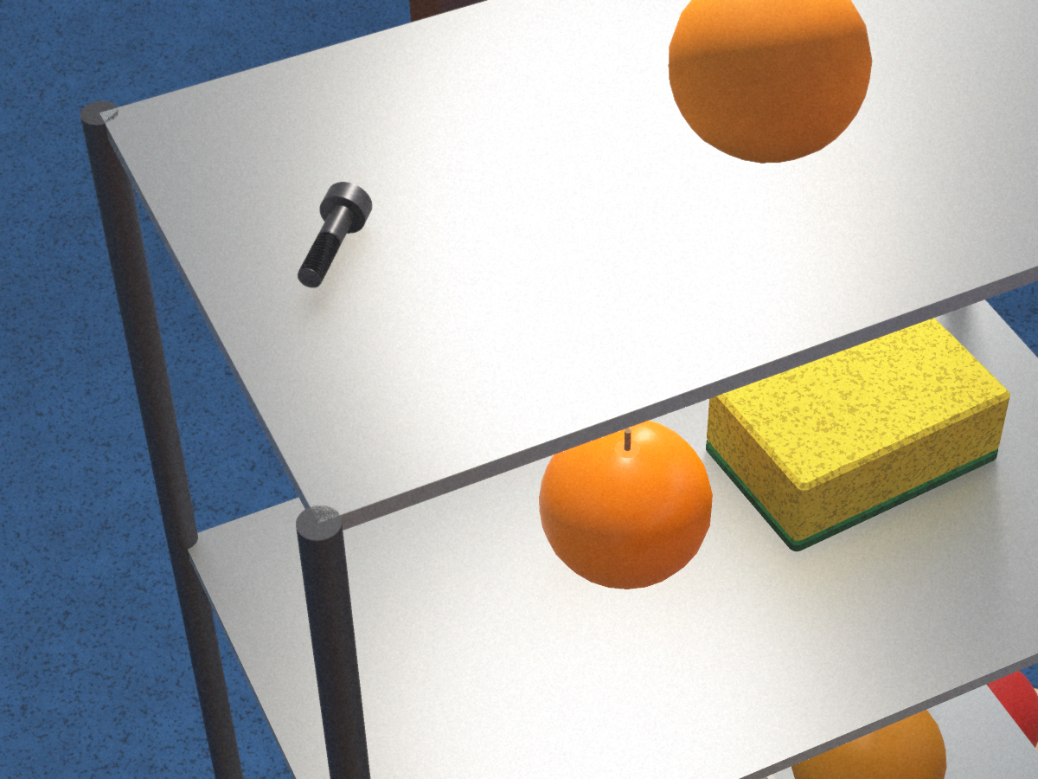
[INFO] closer: the bolt at (339, 221) or the sponge at (857, 431): bolt
[INFO] deeper object, the point at (73, 446) vs the point at (1011, 691): point at (73, 446)
[INFO] point-to-point distance the bolt at (339, 221)–the point at (918, 697) (centimeters): 31.1
[INFO] the point at (997, 682) → the sponge at (857, 431) length (centimeters): 48.3
[INFO] the point at (292, 648) depth estimate (centimeters): 84.6
[INFO] which nearer the point at (468, 262) vs the point at (361, 530): point at (468, 262)
[INFO] nearest pick (the point at (918, 697), the point at (997, 682)): point at (918, 697)
